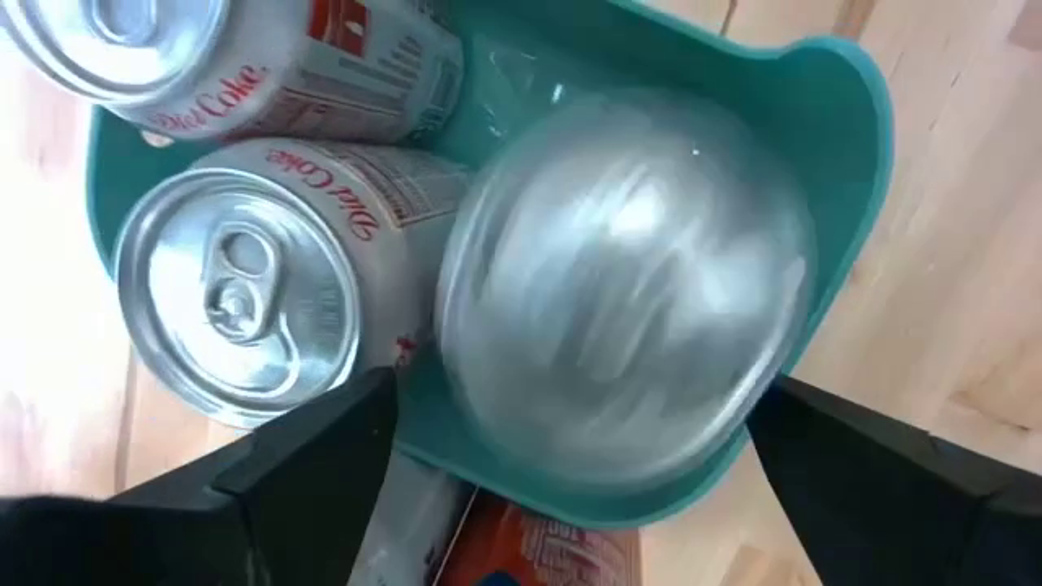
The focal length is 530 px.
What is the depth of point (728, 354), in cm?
8.8
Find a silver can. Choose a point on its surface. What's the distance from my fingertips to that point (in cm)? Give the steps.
Where the fingertips would meet: pixel (574, 391), depth: about 11.0 cm
Silver can: pixel (207, 67), depth: about 9.4 cm
Ahead = object depth - fingertip depth = 9.4 - 11.0 = -1.6 cm
Right of the fingertips: about -6.7 cm
Down from the fingertips: about -6.1 cm
Distance = sqrt(ahead^2 + right^2 + down^2) = sqrt((-1.6)^2 + (-6.7)^2 + (-6.1)^2) = 9.2 cm
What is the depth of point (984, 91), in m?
0.177
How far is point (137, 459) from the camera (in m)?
0.283
